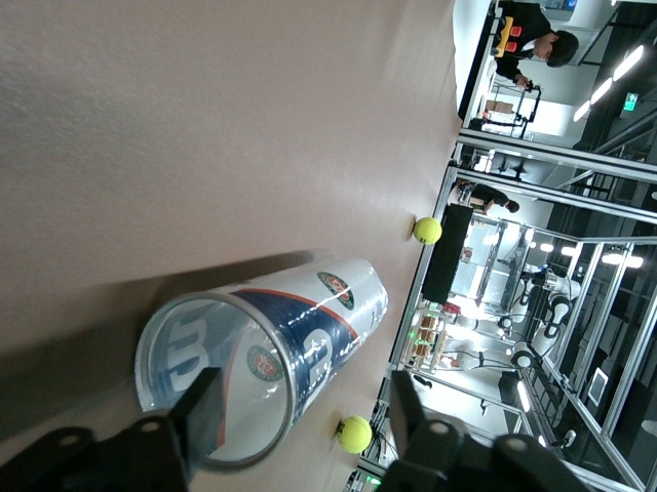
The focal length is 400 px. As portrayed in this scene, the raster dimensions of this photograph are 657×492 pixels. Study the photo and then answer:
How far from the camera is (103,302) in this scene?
0.469ft

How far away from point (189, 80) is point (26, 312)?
0.097 m

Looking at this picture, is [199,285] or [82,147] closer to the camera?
[82,147]

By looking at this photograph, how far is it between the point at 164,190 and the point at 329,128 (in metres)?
0.167

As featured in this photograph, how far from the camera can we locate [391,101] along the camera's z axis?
0.443 meters

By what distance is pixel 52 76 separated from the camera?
10.5 cm

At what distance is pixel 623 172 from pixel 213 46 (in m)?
1.254

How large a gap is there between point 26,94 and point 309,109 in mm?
176

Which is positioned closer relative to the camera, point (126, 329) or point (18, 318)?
point (18, 318)

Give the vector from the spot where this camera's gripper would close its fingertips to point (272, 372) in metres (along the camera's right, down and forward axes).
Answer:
(-0.022, 0.004, 0.050)

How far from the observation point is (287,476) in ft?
1.600

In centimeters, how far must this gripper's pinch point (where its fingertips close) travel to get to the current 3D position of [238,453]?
3.7

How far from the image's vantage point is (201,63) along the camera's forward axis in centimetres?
15.5

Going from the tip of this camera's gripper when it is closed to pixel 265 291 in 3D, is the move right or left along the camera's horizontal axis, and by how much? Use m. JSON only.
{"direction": "left", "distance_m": 0.021}

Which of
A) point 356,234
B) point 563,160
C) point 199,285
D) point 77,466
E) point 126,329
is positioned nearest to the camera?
point 77,466

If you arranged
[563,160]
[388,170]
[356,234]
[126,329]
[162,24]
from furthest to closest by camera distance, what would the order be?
[563,160], [388,170], [356,234], [126,329], [162,24]

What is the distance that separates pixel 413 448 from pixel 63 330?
0.380 ft

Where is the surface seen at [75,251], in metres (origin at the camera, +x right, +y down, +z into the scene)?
(-0.082, 0.000, 0.126)

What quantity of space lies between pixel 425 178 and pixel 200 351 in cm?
77.9

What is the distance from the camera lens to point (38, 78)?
10.2cm

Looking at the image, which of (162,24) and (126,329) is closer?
(162,24)

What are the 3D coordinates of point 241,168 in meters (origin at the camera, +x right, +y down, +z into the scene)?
(-0.046, -0.042, 0.203)

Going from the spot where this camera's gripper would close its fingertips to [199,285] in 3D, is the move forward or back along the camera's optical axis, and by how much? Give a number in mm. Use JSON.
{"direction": "forward", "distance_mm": 33}

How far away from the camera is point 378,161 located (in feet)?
1.508

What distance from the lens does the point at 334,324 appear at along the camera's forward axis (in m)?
0.213

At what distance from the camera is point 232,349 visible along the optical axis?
207mm

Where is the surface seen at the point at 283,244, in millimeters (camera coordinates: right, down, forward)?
(-33, -4, 278)
